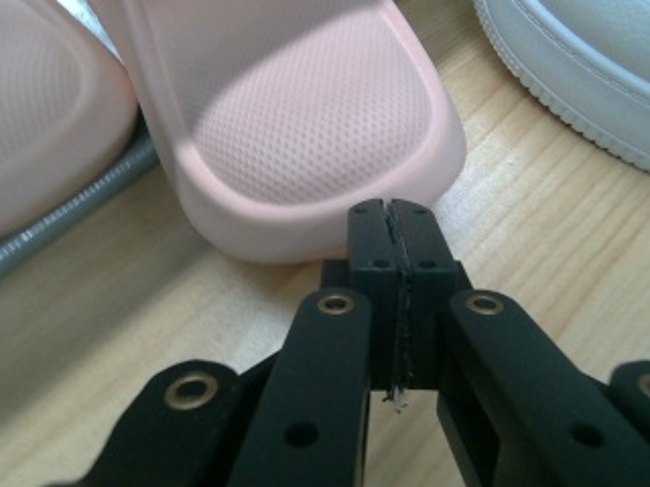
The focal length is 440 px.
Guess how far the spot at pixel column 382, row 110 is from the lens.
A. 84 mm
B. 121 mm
B.
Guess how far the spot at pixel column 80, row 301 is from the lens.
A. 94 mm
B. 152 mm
B.
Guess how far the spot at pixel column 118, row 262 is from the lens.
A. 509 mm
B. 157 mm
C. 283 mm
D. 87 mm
B.
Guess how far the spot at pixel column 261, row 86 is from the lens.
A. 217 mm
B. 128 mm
B.
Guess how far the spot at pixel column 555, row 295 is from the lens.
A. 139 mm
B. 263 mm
A.
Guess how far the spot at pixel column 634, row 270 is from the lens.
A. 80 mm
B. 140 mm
B.
